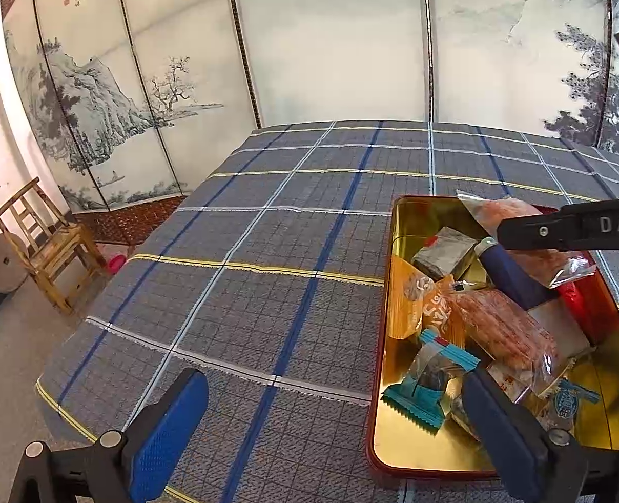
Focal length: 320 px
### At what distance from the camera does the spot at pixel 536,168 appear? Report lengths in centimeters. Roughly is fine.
Looks like 41 cm.

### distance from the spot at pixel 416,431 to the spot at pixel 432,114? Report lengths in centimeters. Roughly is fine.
About 78 cm apart.

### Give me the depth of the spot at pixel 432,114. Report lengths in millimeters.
About 730 mm.

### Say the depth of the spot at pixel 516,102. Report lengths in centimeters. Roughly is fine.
Roughly 62 cm.

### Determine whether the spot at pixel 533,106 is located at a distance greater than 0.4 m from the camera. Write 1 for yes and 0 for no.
1

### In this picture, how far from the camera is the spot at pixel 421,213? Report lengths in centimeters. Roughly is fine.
Roughly 29 cm.

